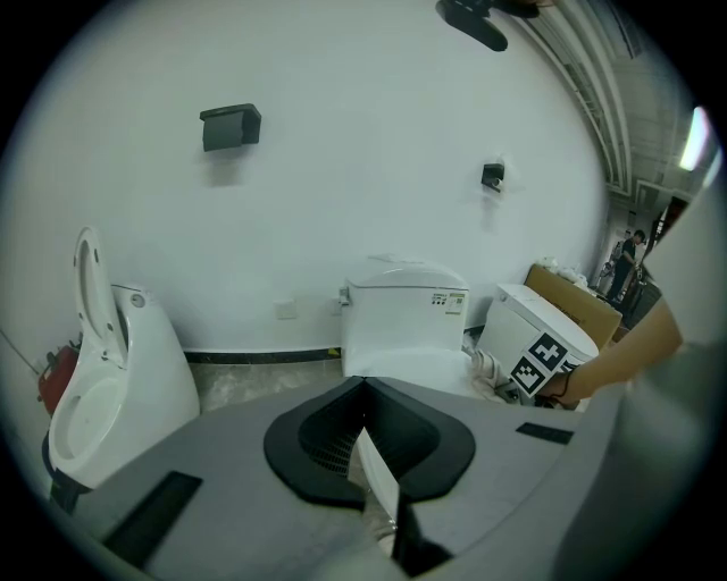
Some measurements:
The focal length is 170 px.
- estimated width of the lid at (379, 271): 8.2 centimeters.
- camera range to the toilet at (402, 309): 48.4 centimeters.
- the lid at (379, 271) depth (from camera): 44.6 centimeters.
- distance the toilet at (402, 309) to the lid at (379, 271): 13.1 centimeters.
